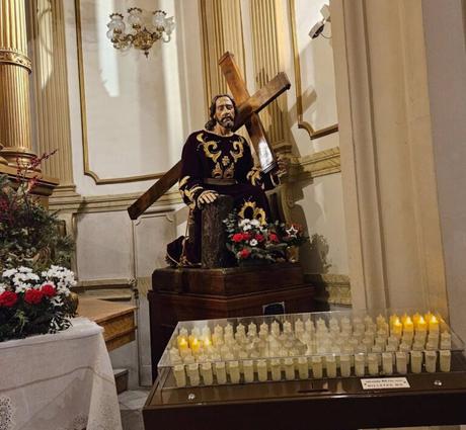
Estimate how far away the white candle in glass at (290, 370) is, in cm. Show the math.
Edges: (288, 357), (290, 380)
Real span ≈ 6.1 cm
Apparent span = √((290 − 288)² + (380 − 357)²) = 23 px
Focal length ≈ 500 px
Distance = focal length × real span ÷ apparent span = 500 × 6.1 ÷ 23 = 132.6 cm
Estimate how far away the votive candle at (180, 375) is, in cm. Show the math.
Edges: (178, 364), (182, 387)
Real span ≈ 6.2 cm
Apparent span = √((182 − 178)² + (387 − 364)²) = 23 px
Distance = focal length × real span ÷ apparent span = 500 × 6.2 ÷ 23 = 134.8 cm
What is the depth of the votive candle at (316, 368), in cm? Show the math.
Edges: (316, 355), (317, 378)
Real span ≈ 6.2 cm
Apparent span = √((317 − 316)² + (378 − 355)²) = 23 px
Distance = focal length × real span ÷ apparent span = 500 × 6.2 ÷ 23 = 134.8 cm
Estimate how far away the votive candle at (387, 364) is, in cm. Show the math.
Edges: (387, 351), (387, 375)
Real span ≈ 6.3 cm
Apparent span = 375 − 351 = 24 px
Distance = focal length × real span ÷ apparent span = 500 × 6.3 ÷ 24 = 131.2 cm
